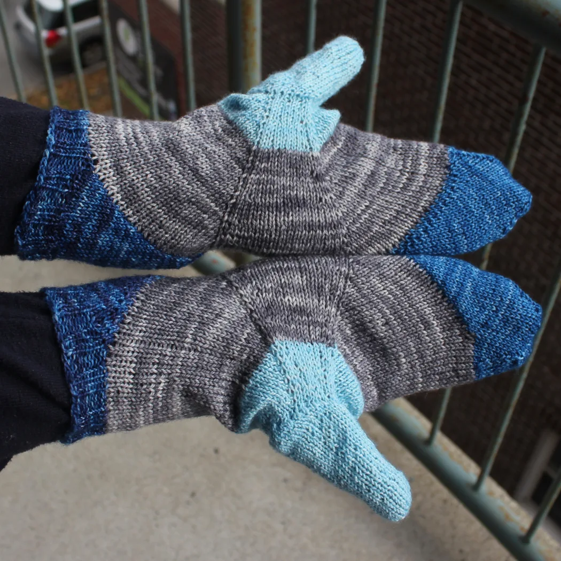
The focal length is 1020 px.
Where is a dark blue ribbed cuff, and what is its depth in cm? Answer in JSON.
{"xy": [79, 208], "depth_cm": 50.8}
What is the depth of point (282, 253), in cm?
54.1
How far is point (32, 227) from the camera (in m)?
0.504
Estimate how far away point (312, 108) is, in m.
0.526
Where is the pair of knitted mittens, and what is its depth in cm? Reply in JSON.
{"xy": [291, 304], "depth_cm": 52.3}
